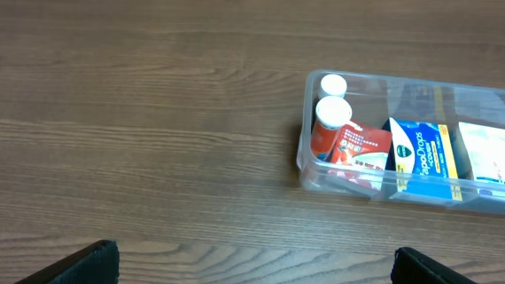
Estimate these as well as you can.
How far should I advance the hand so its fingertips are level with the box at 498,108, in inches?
The fingertips would draw even with the box at 498,108 after a forward move of 11.1 in.
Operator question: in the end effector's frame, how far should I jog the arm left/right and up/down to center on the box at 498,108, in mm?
In the gripper's own frame, pointing the fingers straight at the box at 498,108 calls for a shift of 309 mm to the right and 34 mm down.
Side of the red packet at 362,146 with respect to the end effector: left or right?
The red packet at 362,146 is positioned to the gripper's right.
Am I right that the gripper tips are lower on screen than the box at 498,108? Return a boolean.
True.
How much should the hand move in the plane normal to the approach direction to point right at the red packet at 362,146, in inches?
The in-plane displacement from the gripper axis to the red packet at 362,146 amounts to 5.6 in to the right and 3.3 in down.
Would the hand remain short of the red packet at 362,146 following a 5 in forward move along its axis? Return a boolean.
true
